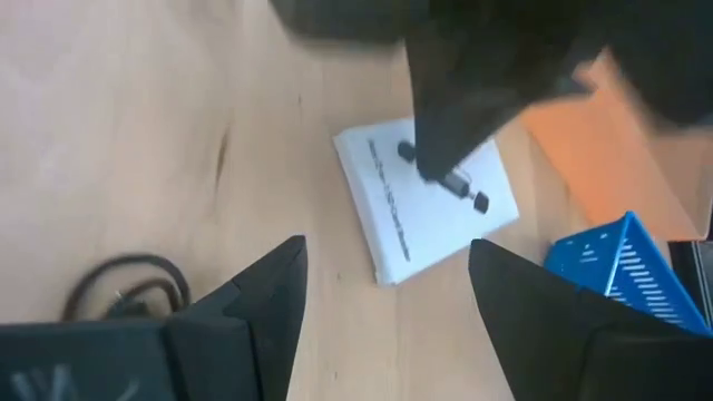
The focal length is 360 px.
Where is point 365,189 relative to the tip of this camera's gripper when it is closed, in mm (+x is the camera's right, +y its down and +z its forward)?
(-5, -23, 76)

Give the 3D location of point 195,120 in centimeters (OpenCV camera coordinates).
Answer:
(-7.0, -3.4, 15.8)

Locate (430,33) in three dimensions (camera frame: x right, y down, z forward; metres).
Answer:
(0.025, -0.055, 0.119)

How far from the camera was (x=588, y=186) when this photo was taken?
0.977 feet

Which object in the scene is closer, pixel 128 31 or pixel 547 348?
pixel 547 348

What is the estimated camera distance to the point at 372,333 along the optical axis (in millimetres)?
189

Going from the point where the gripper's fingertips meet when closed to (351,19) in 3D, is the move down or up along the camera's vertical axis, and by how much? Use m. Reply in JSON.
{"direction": "up", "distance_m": 0.059}

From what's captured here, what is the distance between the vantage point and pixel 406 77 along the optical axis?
0.232 meters

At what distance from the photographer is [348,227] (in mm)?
191

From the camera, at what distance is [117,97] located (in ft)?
0.472

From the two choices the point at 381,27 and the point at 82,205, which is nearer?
the point at 381,27

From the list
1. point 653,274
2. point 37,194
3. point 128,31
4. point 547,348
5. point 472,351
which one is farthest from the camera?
point 653,274

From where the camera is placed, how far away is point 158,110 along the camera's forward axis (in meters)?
0.151

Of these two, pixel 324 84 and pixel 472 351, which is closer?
pixel 324 84

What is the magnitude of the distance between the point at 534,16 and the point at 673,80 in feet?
0.128

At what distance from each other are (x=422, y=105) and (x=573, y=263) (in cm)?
17.0

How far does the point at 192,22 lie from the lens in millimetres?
165

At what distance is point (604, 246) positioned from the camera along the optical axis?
0.233 m

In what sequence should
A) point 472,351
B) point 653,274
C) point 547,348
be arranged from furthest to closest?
point 653,274 → point 472,351 → point 547,348

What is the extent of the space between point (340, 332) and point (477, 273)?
9.9 cm

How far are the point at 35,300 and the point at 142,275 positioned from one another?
1.24 inches

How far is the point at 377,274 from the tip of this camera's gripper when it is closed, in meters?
0.087

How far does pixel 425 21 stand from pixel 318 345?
14.5cm

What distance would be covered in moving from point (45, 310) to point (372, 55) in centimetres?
19.6

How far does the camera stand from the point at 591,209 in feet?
1.021

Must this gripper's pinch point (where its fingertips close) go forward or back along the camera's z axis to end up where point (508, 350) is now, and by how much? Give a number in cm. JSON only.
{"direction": "back", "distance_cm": 2.2}

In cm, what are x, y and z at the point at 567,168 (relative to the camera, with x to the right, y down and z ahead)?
(17.5, -2.5, 29.7)
